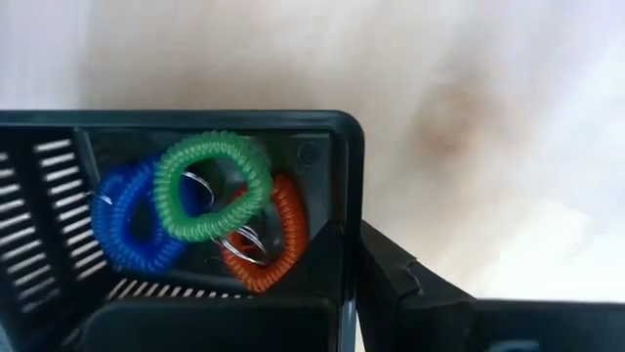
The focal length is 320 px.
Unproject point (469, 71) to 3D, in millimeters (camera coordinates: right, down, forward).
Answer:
(61, -42, 124)

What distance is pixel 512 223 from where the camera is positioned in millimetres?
148

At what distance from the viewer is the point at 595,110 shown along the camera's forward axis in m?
0.12

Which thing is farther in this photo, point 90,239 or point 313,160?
point 90,239

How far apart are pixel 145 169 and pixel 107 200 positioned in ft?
0.09

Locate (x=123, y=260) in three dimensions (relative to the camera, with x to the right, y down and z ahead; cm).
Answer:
(-9.6, 4.1, 15.7)

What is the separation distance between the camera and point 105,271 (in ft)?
0.58

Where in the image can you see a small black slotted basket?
[195, 123]

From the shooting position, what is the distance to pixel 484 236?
153 millimetres

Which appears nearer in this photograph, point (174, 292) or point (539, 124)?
point (539, 124)

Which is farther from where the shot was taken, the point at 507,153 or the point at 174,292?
the point at 174,292

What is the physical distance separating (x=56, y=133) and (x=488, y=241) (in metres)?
0.22

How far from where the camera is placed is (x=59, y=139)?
0.500 feet

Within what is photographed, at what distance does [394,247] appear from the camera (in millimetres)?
82

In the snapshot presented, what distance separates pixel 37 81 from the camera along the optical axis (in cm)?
14.9

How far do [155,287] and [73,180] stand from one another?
0.236ft

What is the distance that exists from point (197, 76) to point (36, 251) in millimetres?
114

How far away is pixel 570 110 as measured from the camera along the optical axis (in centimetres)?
12.4
